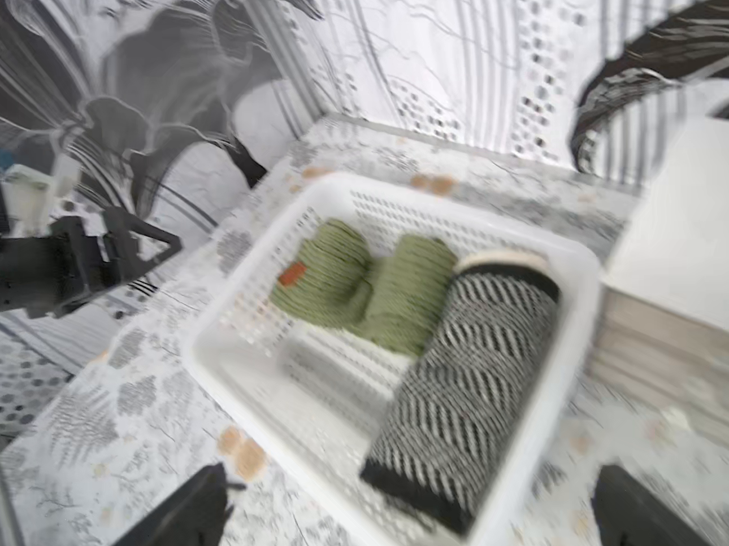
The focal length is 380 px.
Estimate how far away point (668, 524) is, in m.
0.072
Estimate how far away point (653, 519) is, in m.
0.074
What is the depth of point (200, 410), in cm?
48.1
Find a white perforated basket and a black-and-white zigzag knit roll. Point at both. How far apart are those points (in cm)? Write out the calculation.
White perforated basket: at (304, 381), depth ≈ 45.7 cm
Black-and-white zigzag knit roll: at (439, 445), depth ≈ 26.6 cm
Offset in the image plane ≈ 14.9 cm
Depth offset = 45.7 − 26.6 = 19.1 cm
Distance = √(offset in the image plane² + depth offset²) = √(14.9² + 19.1²) = 24.2 cm
